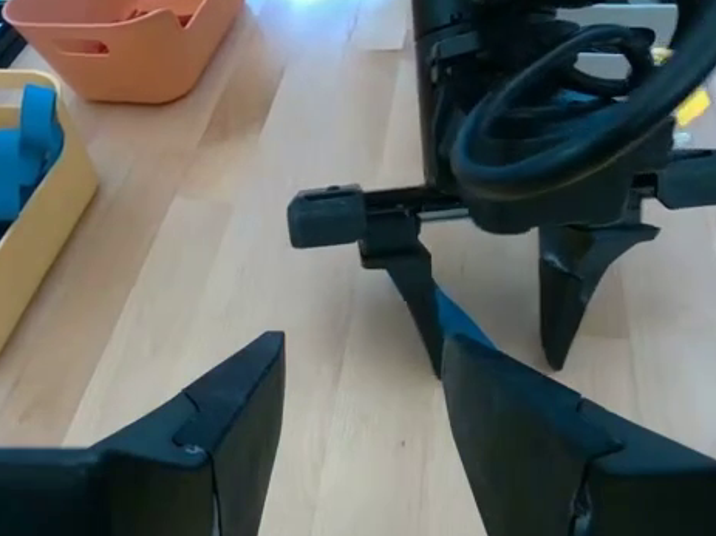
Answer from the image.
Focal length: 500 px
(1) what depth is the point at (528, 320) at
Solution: 0.272 m
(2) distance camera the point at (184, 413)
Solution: 0.067 m
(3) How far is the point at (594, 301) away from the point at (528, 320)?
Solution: 0.037 m
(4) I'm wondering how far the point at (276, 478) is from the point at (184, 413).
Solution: 0.185 m
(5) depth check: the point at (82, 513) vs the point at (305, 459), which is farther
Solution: the point at (305, 459)
